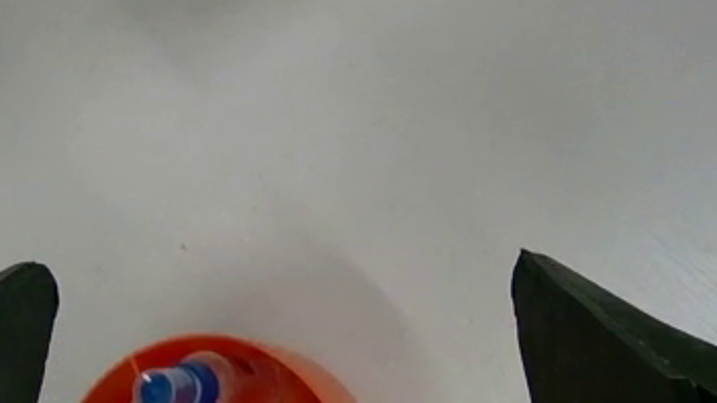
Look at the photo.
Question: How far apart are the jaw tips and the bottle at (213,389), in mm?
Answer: 197mm

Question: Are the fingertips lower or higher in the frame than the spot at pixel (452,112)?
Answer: lower

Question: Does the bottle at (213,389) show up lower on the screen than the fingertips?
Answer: yes

